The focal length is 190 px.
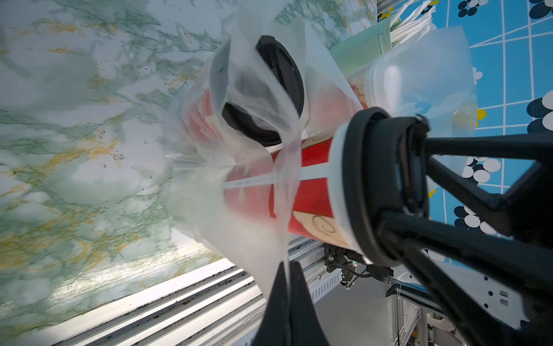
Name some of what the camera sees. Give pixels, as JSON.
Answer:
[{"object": "red milk tea cup", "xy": [311, 191]}, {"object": "whitish plastic carrier bag", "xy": [254, 216]}]

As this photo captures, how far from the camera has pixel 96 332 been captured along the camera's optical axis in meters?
0.221

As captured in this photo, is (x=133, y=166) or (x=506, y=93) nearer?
(x=133, y=166)

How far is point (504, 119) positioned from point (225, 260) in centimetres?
78.6

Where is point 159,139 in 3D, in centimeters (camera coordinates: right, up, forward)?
(-17.0, 2.9, 26.1)

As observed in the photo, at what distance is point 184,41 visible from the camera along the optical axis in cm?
28.3

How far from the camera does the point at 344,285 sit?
0.547 m

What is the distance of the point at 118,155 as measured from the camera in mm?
233

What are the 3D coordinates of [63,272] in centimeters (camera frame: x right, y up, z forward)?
(-23.3, -10.7, 20.4)

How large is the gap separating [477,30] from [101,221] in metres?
0.959

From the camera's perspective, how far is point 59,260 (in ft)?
0.662

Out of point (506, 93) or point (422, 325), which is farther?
point (422, 325)

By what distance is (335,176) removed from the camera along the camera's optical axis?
10.7 centimetres

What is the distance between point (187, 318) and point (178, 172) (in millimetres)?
201

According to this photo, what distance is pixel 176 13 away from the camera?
27.6 cm

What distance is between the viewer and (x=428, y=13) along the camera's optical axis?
645mm

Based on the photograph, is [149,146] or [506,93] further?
[506,93]

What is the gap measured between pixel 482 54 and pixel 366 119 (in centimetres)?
74.8
